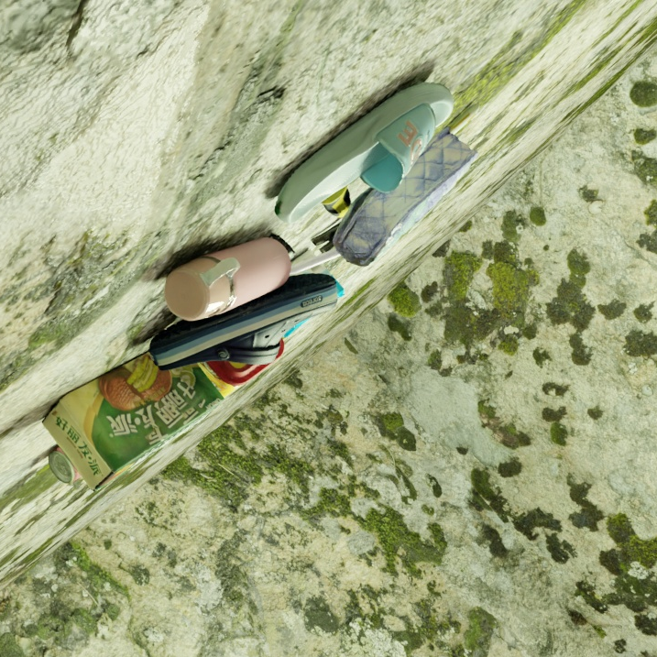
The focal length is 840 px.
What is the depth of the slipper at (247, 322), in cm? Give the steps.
Edge pixels: (155, 364), (343, 288)
Real span across the line of sight: about 25.5 cm
Apparent span = sqrt((343 - 155)^2 + (364 - 288)^2) = 203 px
Depth = focal length * real span / apparent span = 840 * 25.5 / 203 = 105.5 cm
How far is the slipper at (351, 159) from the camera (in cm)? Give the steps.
Edge pixels: (280, 220), (451, 92)
Real span across the line of sight: about 23.1 cm
Apparent span = sqrt((451 - 280)^2 + (220 - 92)^2) = 214 px
Depth = focal length * real span / apparent span = 840 * 23.1 / 214 = 90.7 cm
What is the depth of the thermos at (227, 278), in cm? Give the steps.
Edge pixels: (165, 300), (291, 258)
Real span across the line of sight: about 14.7 cm
Apparent span = sqrt((291 - 165)^2 + (300 - 258)^2) = 133 px
Depth = focal length * real span / apparent span = 840 * 14.7 / 133 = 92.8 cm
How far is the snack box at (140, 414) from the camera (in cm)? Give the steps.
Edge pixels: (57, 476), (213, 372)
Real span across the line of sight: about 24.7 cm
Apparent span = sqrt((213 - 57)^2 + (476 - 372)^2) = 187 px
Depth = focal length * real span / apparent span = 840 * 24.7 / 187 = 111.0 cm
